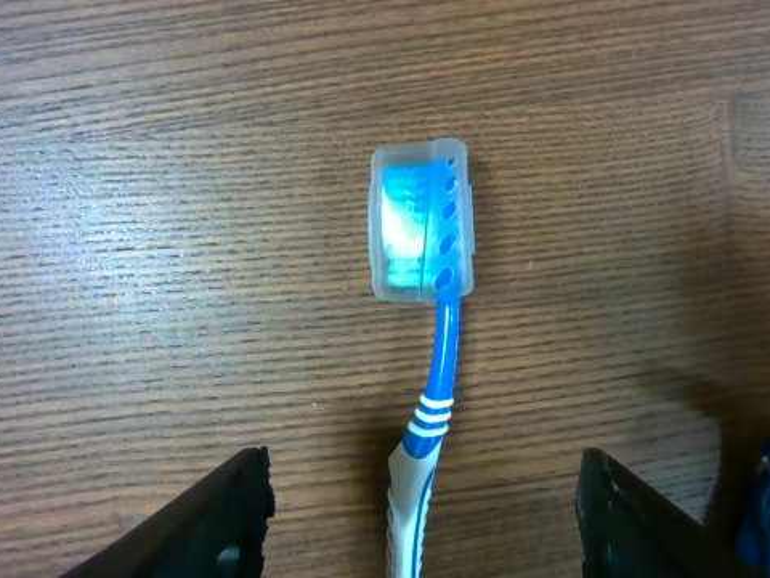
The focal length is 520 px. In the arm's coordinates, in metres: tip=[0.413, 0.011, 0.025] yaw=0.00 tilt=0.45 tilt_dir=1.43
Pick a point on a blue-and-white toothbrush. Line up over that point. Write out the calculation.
Blue-and-white toothbrush: at (421, 195)
Going straight down, the gripper lands at: (414, 430)
Gap right in the picture ≈ 0.001 m
Gap up in the picture ≈ 0.055 m
Picture right, in the arm's axes = (cos(yaw), sin(yaw)) = (cos(0.00), sin(0.00)) = (1.000, 0.000)
Picture up, in the arm's axes = (-sin(yaw), cos(yaw)) = (0.000, 1.000)
Move = gap right × picture right + gap up × picture up = 0.001 × (1.000, 0.000) + 0.055 × (0.000, 1.000) = (0.001, 0.055) m
Target = tip + move = (0.413, 0.011) + (0.001, 0.055) = (0.414, 0.066) m
Length of the move = √(0.001² + 0.055²) = 0.055 m
Lined up to begin with (within 0.02 m)? 0.055 ≥ 0.02, so no
